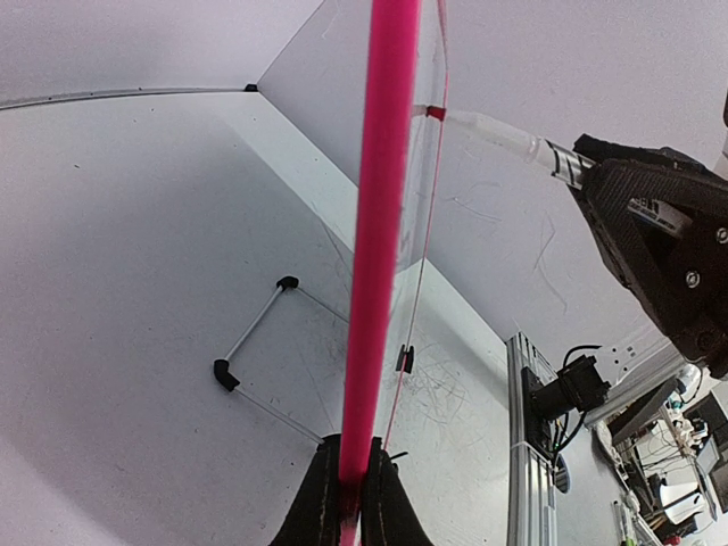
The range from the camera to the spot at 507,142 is 100 mm.
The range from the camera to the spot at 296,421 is 292 mm.
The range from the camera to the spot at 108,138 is 334 mm.
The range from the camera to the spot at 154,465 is 193 mm.
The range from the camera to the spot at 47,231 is 229 mm.
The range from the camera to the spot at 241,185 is 451 mm.
